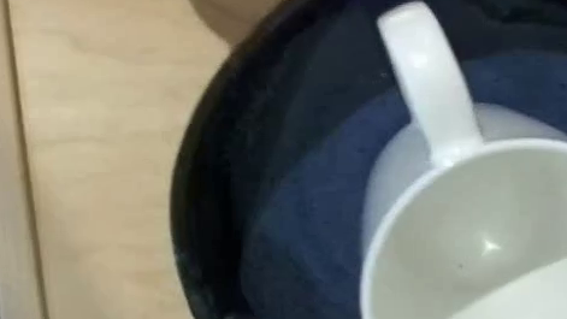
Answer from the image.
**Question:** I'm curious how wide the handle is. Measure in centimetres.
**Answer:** 1.8 cm

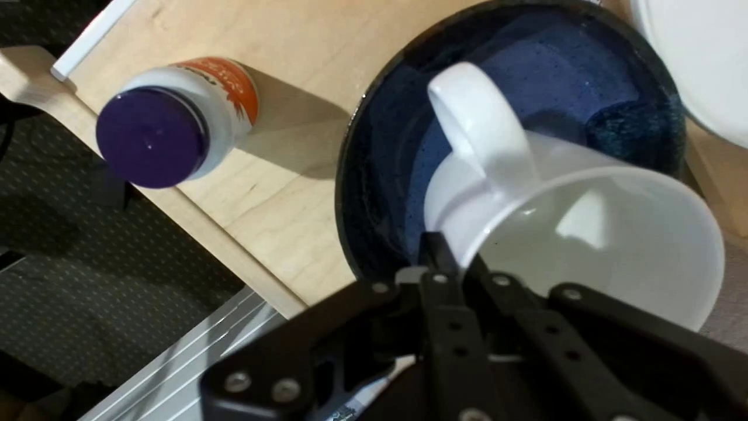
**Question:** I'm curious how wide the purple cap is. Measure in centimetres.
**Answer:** 4.0 cm

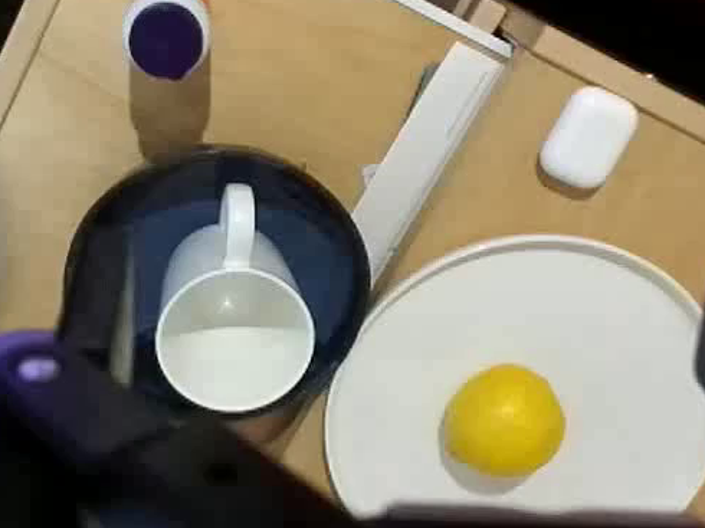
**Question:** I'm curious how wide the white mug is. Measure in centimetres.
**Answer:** 9.2 cm

